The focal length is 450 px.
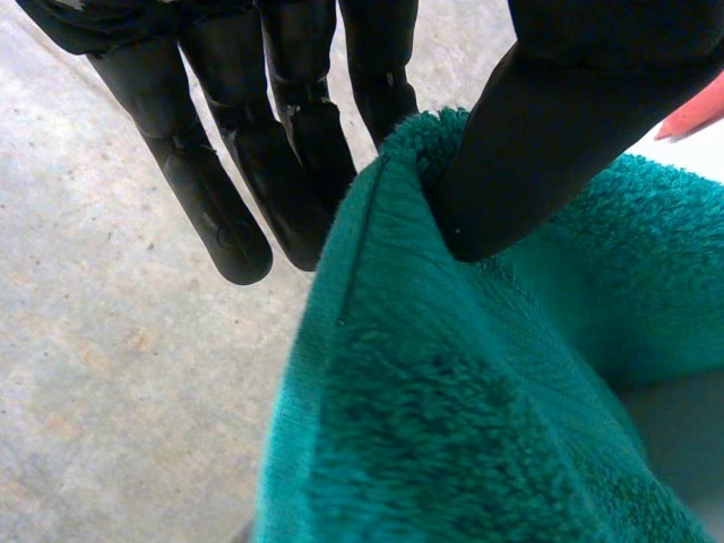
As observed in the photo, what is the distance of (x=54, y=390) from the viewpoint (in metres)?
0.607

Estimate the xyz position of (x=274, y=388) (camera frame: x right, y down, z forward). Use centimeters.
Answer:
(-13.8, 17.6, 68.8)

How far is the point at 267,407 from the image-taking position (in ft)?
2.229

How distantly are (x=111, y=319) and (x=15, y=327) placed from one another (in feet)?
0.392

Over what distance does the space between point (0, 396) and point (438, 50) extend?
910mm

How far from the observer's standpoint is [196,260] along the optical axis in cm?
68.2

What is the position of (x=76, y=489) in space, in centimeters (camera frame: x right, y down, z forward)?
(-38.9, 29.1, 59.7)

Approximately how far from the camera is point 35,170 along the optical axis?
2.101 ft

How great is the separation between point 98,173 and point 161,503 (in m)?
0.491

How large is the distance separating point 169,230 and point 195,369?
0.215 m

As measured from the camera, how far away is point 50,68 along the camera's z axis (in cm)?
66.6

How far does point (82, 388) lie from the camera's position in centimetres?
61.6

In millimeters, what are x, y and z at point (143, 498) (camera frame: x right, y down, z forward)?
(-308, 313, 616)

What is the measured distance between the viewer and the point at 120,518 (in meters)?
0.606

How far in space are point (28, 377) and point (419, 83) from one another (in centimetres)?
78.9

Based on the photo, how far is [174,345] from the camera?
2.152 ft

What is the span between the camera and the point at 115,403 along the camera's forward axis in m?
0.625

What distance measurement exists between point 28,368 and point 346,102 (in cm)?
63.9
